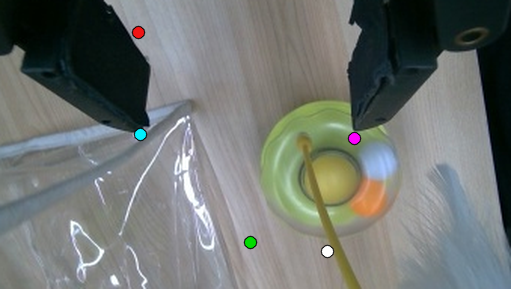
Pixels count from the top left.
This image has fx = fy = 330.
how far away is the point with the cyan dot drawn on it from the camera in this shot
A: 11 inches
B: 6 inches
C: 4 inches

A

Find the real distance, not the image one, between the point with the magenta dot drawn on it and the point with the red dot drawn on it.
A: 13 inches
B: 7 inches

B

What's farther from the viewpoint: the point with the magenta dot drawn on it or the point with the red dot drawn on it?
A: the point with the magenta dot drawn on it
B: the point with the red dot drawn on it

B

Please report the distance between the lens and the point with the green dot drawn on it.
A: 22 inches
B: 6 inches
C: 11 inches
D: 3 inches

C

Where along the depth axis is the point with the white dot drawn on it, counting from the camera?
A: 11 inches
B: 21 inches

A

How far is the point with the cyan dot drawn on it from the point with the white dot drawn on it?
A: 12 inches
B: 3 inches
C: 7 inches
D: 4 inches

C

